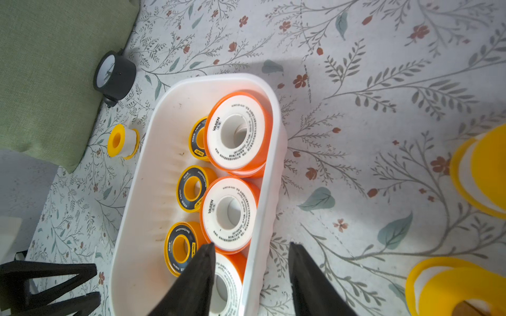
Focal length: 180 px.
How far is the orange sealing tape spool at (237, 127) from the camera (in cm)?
16.4
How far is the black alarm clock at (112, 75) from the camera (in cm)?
39.0
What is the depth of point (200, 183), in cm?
22.0
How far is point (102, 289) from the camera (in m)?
0.296
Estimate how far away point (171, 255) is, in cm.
21.5
